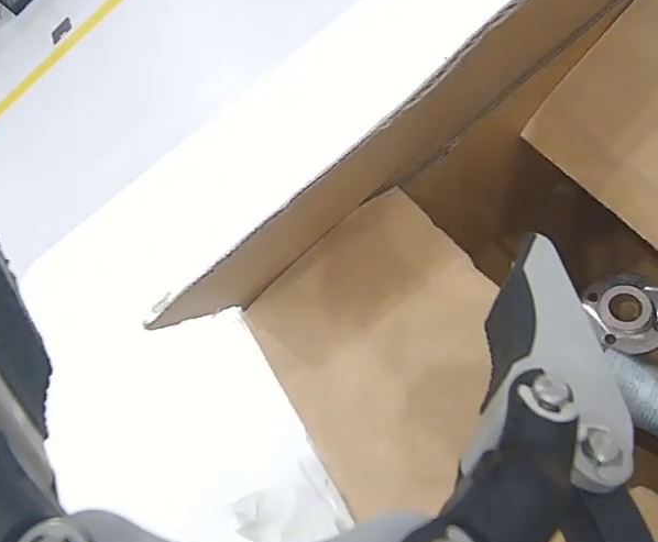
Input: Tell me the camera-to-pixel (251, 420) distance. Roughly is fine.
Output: 48 centimeters
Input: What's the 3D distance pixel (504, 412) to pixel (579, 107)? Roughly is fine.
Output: 27 centimeters
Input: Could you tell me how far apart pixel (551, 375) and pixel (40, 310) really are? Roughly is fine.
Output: 70 centimeters
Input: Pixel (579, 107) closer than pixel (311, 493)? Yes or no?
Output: yes
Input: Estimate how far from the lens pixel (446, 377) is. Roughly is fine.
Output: 27 centimeters
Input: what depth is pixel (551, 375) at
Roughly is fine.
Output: 9 centimeters
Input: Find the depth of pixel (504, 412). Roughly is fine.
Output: 9 centimeters
